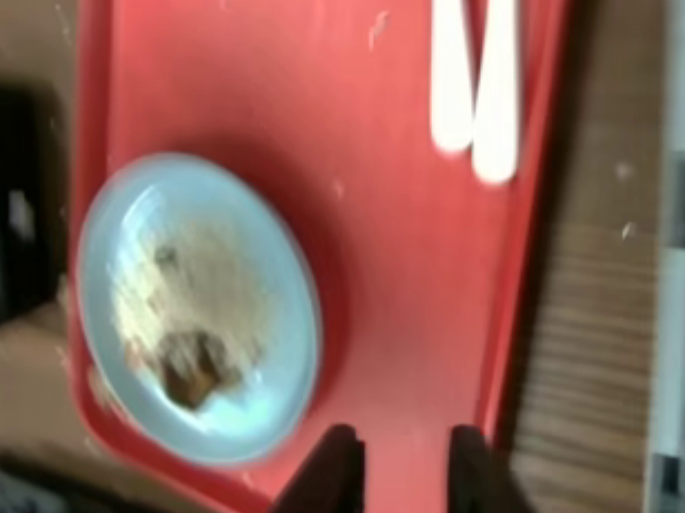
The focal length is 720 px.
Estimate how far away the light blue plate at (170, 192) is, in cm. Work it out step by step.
True span ~ 18.4 cm
Edges: (129, 168), (270, 450)
Apparent span = sqrt((270 - 129)**2 + (450 - 168)**2) = 315 px
Distance from the camera = focal length * true span / apparent span = 720 * 18.4 / 315 = 42.1 cm
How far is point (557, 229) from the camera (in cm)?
33.0
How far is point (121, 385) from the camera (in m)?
0.46
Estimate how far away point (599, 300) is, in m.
0.33
